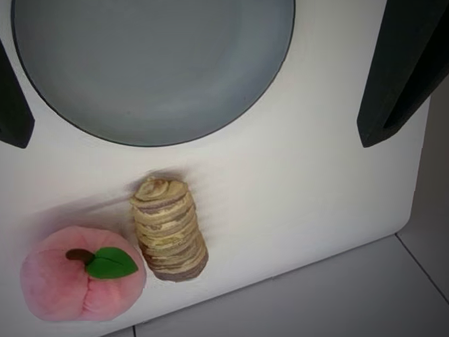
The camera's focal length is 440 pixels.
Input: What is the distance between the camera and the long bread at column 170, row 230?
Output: 0.447m
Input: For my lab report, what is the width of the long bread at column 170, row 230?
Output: 0.066m
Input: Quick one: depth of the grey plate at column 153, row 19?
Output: 0.357m
